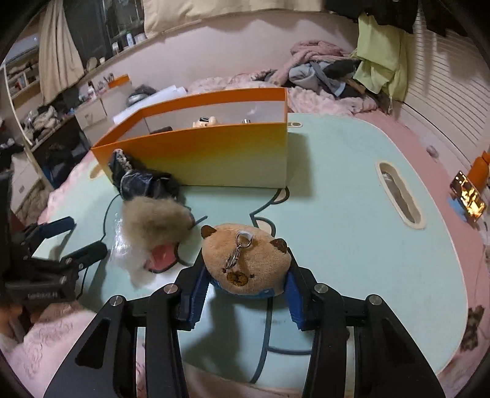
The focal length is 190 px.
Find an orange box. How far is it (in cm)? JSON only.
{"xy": [228, 154], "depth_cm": 15.1}
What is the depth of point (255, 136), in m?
0.135
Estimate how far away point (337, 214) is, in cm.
14.8
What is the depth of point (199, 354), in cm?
8.8
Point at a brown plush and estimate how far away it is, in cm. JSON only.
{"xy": [262, 265], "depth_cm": 8.5}
